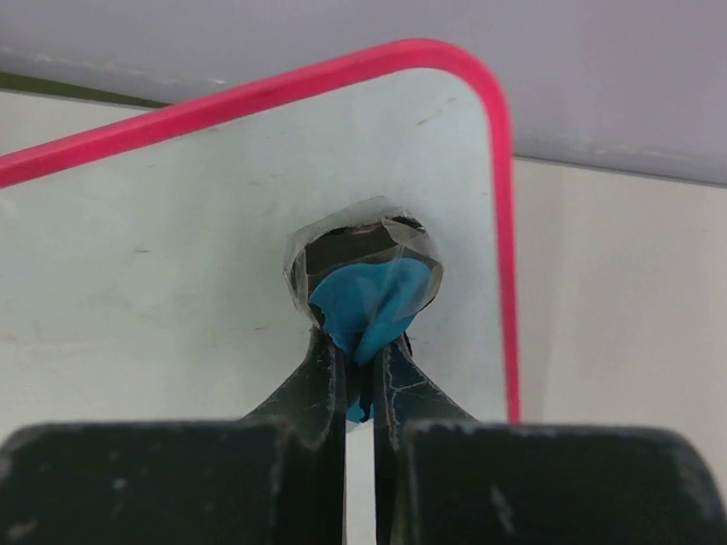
Input: depth of point (674, 312)
Report lengths in centimeters. Leave out the unit.
Output: 34.9
Input: depth of point (174, 67)
Report lengths in centimeters. Leave out the unit.
Output: 37.3
Input: depth of point (532, 105)
Report lengths in centimeters. Leave out the unit.
Output: 32.5
